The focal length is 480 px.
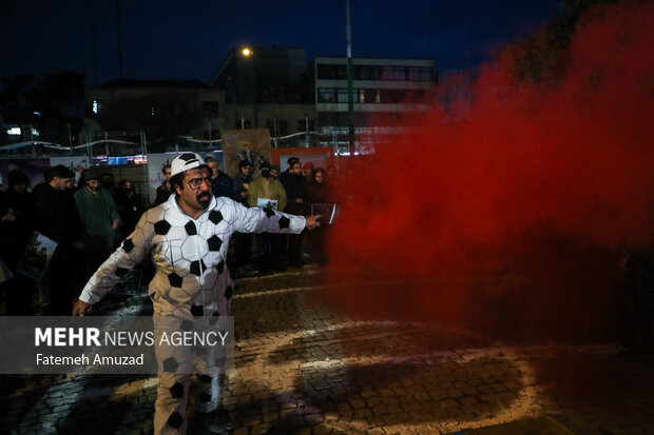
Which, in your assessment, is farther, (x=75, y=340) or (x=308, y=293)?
(x=308, y=293)

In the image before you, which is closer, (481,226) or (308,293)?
(308,293)

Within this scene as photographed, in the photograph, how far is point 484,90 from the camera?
10211 millimetres

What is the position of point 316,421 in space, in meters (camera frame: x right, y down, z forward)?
(-0.08, 1.68, 3.93)

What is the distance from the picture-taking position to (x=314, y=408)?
414cm

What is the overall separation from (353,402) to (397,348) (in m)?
1.25

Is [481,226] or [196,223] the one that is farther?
[481,226]

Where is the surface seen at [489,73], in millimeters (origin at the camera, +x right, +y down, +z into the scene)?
(3660, -3246, 10766)

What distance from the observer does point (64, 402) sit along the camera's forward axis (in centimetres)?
445

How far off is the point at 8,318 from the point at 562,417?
21.3 feet

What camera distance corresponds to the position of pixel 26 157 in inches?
578

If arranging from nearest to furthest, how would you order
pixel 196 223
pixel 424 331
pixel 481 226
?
pixel 196 223, pixel 424 331, pixel 481 226

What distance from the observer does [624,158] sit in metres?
7.49

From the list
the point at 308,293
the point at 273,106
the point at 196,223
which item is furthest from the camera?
the point at 273,106

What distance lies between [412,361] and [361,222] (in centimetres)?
614

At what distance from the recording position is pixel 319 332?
5.89 meters

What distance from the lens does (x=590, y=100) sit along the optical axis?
810cm

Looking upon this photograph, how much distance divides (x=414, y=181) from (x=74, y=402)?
7715 millimetres

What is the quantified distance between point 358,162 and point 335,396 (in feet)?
28.8

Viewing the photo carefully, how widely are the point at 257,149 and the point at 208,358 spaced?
36.8 ft

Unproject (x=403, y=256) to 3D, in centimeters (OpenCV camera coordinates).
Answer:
(161, 82, 1009)

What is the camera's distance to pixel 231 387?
15.0ft

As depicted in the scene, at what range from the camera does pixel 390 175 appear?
10812 millimetres
